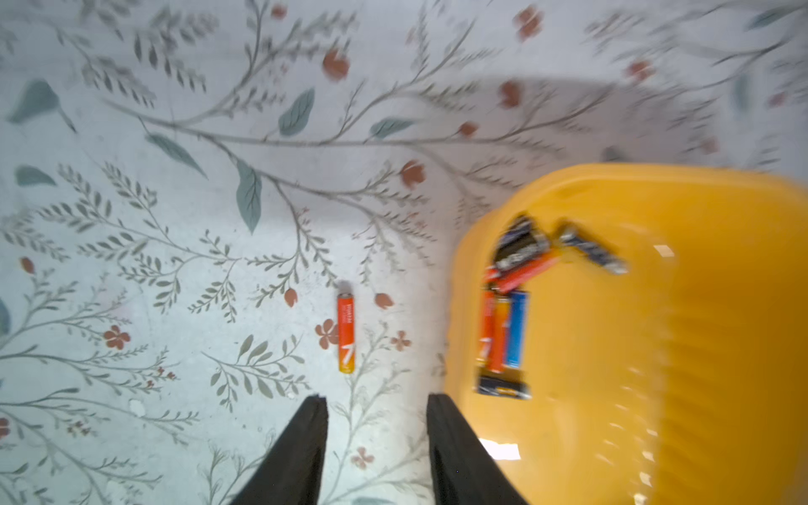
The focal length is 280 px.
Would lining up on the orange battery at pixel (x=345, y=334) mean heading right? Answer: nope
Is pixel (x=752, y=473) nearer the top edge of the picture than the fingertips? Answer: Nope.
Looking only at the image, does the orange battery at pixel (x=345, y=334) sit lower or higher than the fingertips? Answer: The orange battery at pixel (x=345, y=334) is higher in the image.
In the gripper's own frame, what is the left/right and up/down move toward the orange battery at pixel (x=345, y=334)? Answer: Move the gripper 24 mm to the left and 28 mm down.
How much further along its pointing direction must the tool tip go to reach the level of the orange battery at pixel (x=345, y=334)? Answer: 65 mm from the fingertips.
